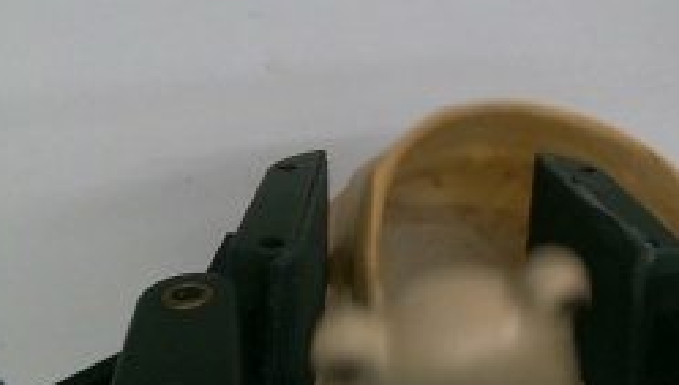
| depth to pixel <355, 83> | 20.0 cm |
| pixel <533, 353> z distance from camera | 8.3 cm |
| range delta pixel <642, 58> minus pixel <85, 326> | 7.8 cm |
